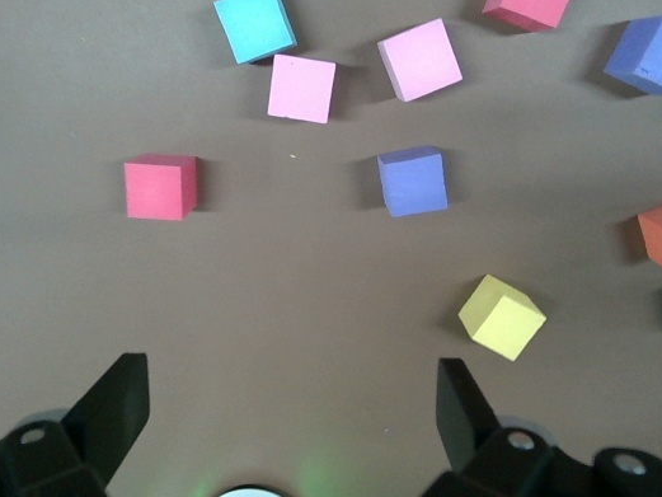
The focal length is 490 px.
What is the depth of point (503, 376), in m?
0.633
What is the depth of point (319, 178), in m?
0.568
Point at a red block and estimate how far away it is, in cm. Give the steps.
Position in the image: (162, 188)
Edge pixels: (125, 187), (197, 187)
Apparent size = 197 − 125 = 72 px
True size ≈ 7.7 cm
Depth = focal length × true size / apparent size = 490 × 7.7 / 72 = 52.4 cm
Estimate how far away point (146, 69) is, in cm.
53.8
